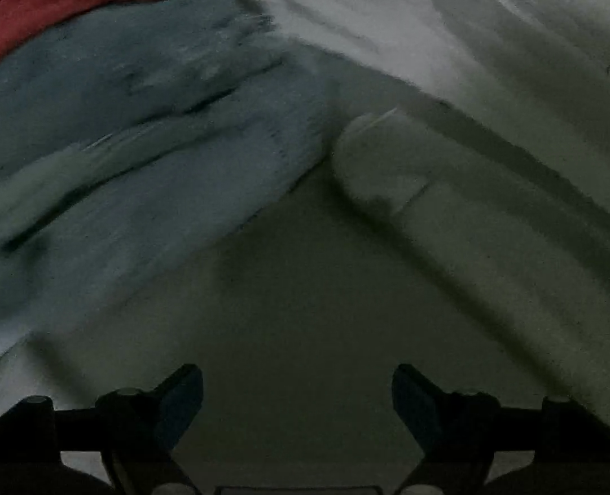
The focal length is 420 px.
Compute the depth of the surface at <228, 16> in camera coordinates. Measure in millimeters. 262
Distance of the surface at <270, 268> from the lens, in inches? 10.4
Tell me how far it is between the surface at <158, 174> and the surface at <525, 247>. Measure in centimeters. 28.0
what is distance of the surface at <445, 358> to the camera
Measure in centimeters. 24.2
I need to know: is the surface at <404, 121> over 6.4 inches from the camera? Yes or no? Yes.
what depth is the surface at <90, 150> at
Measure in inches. 7.8
